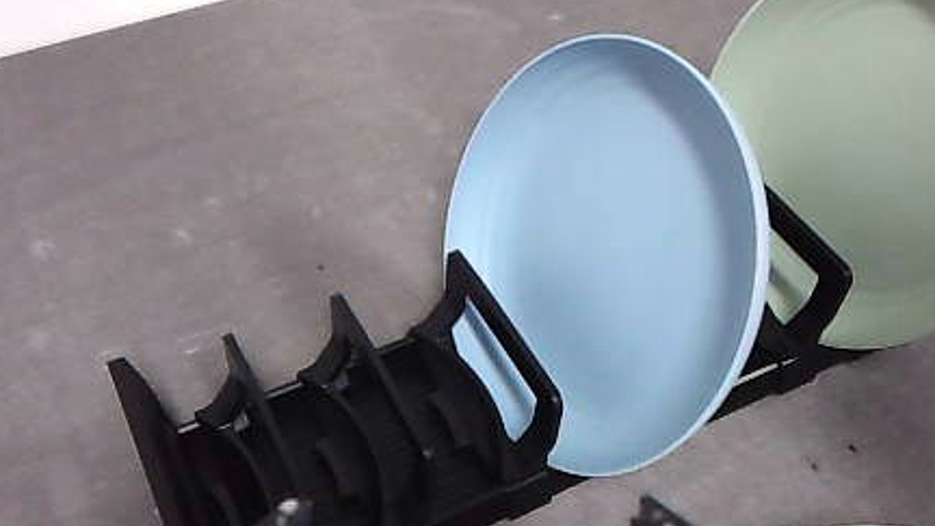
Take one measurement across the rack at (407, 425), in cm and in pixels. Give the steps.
Physical span ≈ 17.5 cm
Opposite edges: (156, 505), (544, 371)
Apparent span = √((544 − 156)² + (505 − 371)²) = 410 px
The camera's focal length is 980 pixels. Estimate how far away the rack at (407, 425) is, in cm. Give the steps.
Distance from the camera = focal length × physical span ÷ apparent span = 980 × 17.5 ÷ 410 = 41.8 cm
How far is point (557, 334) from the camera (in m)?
0.494
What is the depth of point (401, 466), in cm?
47.7
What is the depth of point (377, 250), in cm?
60.0
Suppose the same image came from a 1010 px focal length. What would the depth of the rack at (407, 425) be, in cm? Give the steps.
Distance from the camera = focal length × physical span ÷ apparent span = 1010 × 17.5 ÷ 410 = 43.1 cm
